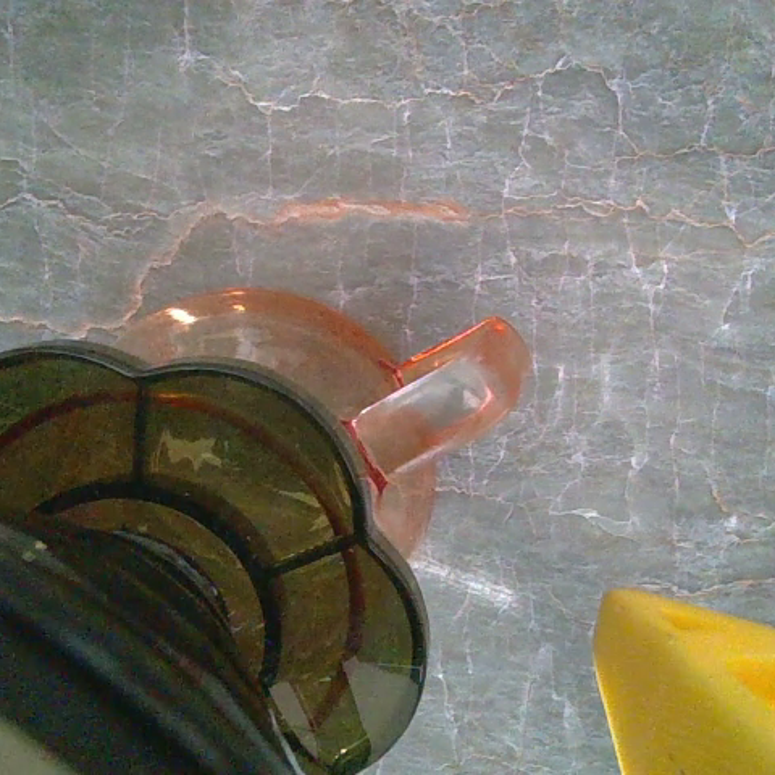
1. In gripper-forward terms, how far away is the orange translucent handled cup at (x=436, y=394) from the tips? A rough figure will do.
Around 36 mm forward.
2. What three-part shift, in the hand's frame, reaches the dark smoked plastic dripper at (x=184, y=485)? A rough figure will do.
You'd move 32 mm left, 14 mm up and 14 mm forward.
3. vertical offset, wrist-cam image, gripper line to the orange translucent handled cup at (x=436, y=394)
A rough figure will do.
Move 19 mm up.
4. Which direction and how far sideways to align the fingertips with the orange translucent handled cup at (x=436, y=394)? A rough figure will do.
9 mm right or so.
